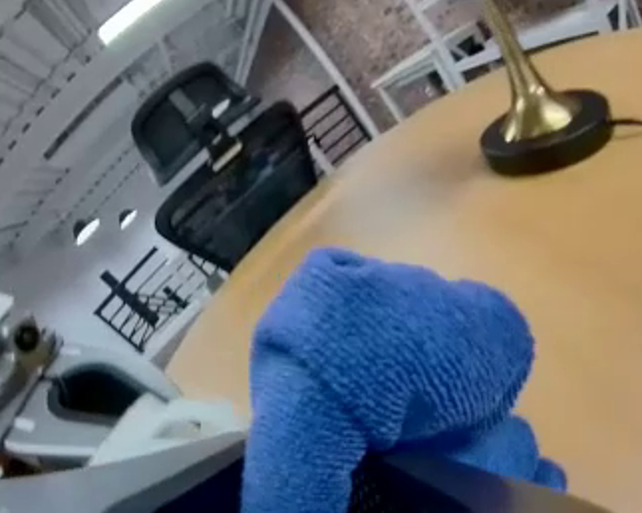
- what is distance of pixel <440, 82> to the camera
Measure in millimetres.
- About 2539 millimetres from the camera.
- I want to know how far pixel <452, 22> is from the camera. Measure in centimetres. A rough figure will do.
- Maybe 202 centimetres.
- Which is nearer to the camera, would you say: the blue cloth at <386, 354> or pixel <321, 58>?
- I'd say the blue cloth at <386, 354>.
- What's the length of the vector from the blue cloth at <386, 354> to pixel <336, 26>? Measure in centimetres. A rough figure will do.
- About 388 centimetres, straight-line.
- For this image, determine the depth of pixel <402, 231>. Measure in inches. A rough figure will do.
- Close to 12 inches.
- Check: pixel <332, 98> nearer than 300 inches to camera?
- Yes.
